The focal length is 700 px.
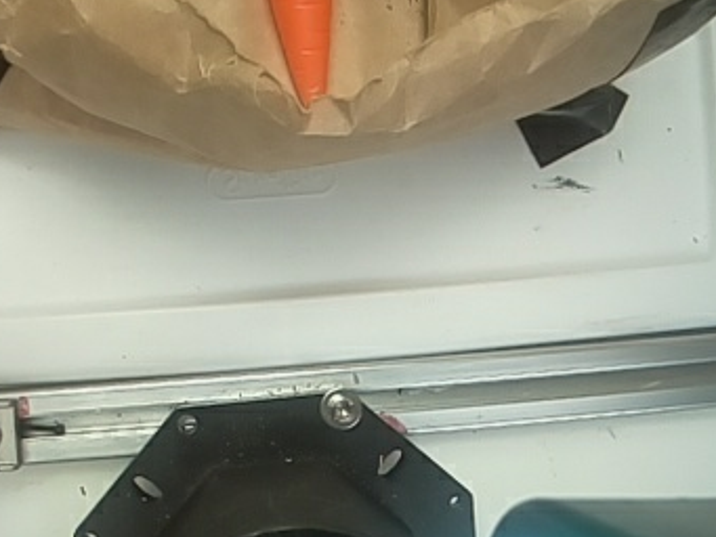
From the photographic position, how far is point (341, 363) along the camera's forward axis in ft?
0.931

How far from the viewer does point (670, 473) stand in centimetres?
30.5

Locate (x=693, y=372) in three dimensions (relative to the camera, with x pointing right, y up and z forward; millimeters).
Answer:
(137, -42, 307)

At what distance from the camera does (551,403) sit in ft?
0.979

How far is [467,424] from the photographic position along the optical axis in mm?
292

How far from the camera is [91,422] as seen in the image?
0.267 m

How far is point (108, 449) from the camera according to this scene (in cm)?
26.7

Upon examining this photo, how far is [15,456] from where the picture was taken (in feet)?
0.827

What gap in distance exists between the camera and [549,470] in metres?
0.297

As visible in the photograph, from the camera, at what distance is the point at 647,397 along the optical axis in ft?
0.998
